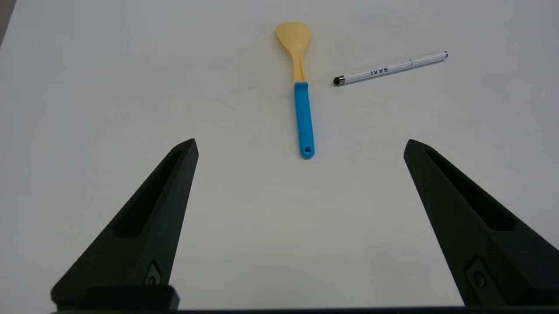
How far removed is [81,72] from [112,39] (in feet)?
0.171

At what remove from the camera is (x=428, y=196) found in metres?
0.101

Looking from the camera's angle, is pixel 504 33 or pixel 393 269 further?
pixel 504 33

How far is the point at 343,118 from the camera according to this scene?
11.47 inches

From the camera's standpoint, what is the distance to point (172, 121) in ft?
0.934

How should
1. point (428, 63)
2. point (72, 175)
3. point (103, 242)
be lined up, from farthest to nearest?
1. point (428, 63)
2. point (72, 175)
3. point (103, 242)

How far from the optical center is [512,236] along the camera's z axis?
0.237 ft

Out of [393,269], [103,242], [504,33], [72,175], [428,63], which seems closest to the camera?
[103,242]

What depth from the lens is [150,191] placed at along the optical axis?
0.088 m

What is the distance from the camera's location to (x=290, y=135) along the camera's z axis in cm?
28.2

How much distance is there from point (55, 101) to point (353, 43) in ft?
1.087

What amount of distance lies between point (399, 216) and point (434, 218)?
0.546 feet

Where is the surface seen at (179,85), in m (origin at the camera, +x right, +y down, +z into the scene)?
(-0.112, -0.082, 0.302)

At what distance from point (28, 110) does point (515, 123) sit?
50.6 centimetres

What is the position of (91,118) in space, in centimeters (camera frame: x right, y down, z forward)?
(-19.5, -4.3, 28.3)

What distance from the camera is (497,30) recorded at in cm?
34.7

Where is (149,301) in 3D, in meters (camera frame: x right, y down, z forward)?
(-0.027, 0.029, 0.057)

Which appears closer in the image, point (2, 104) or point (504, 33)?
point (2, 104)

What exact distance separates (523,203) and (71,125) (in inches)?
17.45

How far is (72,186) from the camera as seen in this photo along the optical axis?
256mm

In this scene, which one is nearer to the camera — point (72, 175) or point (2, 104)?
point (72, 175)

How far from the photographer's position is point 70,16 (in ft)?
1.099

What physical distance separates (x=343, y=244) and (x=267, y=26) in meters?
0.263
